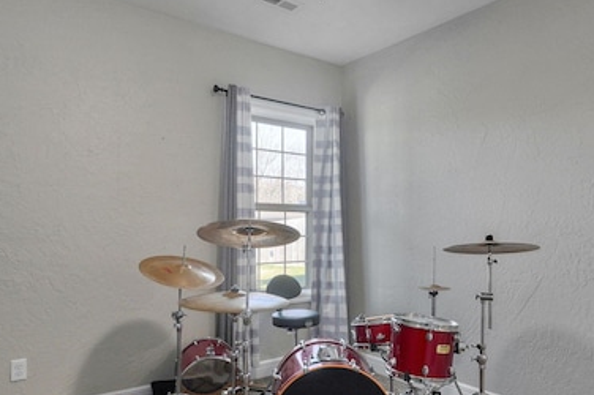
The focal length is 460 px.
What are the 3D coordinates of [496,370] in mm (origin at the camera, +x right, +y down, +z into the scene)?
(1254, 1086, 2740)

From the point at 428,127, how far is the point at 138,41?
80.7 inches

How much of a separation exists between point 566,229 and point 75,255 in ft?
9.35

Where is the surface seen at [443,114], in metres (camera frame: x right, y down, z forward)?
(1.03, -0.57, 3.22)

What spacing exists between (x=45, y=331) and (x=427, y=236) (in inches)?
99.2

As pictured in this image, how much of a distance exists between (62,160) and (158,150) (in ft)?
1.90

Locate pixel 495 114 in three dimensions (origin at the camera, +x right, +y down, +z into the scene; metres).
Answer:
(1.26, -0.52, 2.90)

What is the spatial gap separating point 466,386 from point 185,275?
6.62 feet

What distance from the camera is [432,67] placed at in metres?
3.31

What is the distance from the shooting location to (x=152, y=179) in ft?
10.1

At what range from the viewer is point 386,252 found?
141 inches

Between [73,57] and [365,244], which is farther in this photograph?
[365,244]

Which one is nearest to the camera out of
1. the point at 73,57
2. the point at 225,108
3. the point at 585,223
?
the point at 585,223

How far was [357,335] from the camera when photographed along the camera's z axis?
252 centimetres

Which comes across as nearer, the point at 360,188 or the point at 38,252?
the point at 38,252

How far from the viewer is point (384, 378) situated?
3.40 metres

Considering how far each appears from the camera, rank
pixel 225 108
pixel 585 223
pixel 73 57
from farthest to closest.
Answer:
pixel 225 108 > pixel 73 57 > pixel 585 223

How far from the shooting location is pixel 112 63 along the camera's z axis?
300 centimetres

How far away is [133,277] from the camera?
2970 mm

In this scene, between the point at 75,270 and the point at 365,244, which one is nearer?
the point at 75,270

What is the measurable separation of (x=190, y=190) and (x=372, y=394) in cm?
189

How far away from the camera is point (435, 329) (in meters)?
2.09

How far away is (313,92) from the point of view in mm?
3903
